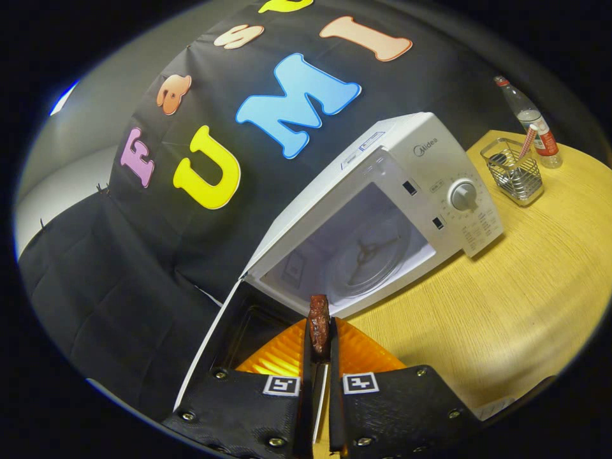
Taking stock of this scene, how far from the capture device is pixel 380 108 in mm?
460

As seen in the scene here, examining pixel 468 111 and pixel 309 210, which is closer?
pixel 309 210

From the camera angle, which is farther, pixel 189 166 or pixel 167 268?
pixel 167 268

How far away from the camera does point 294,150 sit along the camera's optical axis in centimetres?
61.0

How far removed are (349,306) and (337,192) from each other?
248 millimetres

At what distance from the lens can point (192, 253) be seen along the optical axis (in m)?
0.869

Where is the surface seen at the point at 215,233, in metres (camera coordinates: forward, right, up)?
(0.812, -0.376, -0.017)

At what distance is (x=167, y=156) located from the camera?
2.320ft

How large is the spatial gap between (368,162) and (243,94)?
619 mm

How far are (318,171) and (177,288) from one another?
0.883 metres

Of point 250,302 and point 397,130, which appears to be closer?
point 397,130

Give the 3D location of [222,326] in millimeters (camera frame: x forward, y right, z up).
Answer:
(239, -117, -148)

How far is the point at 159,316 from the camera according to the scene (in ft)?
2.246

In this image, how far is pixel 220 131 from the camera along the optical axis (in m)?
0.625

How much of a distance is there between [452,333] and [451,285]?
9.0 centimetres

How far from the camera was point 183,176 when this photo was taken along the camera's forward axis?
0.731 meters

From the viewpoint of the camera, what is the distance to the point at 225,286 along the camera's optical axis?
0.919 metres
